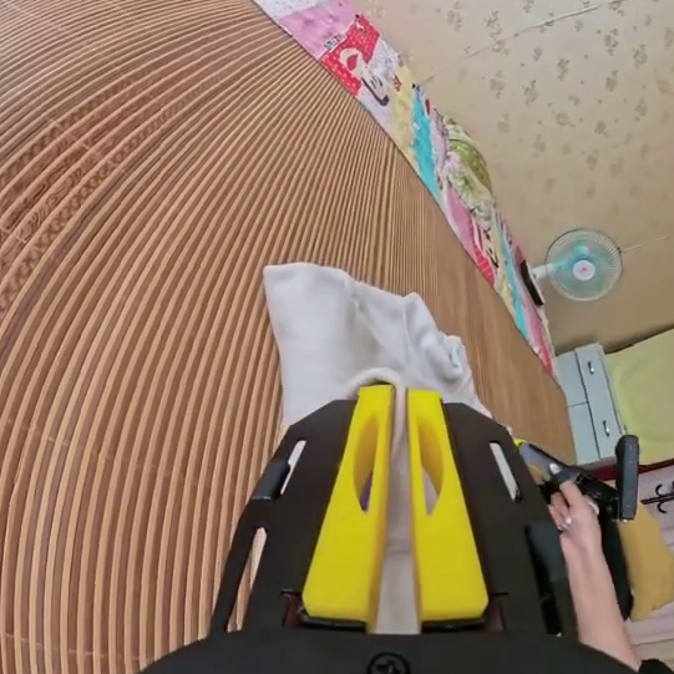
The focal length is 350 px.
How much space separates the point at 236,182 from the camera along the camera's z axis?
0.500 metres

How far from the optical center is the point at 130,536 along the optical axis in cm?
24.7

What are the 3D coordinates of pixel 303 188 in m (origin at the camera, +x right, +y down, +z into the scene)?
(-0.066, -0.263, 0.613)

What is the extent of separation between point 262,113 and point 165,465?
613 millimetres

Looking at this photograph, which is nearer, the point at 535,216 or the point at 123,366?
the point at 123,366

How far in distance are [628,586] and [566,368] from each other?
2.937 metres

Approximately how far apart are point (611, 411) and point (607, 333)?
88.1cm

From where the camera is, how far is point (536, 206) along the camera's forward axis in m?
2.168

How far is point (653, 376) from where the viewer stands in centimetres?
262.3

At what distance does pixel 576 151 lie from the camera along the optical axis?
1.784 metres

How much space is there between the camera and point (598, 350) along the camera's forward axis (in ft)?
9.848

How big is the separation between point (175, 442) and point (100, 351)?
0.110 metres

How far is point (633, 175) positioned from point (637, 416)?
232.6 cm

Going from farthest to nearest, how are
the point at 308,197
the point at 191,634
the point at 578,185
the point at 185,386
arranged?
the point at 578,185
the point at 308,197
the point at 185,386
the point at 191,634

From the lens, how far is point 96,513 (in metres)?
0.237

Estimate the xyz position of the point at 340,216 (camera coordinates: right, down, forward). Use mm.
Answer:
(2, -235, 677)

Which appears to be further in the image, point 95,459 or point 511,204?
point 511,204

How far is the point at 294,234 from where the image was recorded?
55.4 centimetres

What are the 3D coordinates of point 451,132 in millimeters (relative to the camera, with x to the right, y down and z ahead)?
(580, -1167, 1757)

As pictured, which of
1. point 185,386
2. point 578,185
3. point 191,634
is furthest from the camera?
point 578,185

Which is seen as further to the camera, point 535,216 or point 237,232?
point 535,216

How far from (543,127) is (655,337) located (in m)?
2.708

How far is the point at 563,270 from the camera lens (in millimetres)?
2102
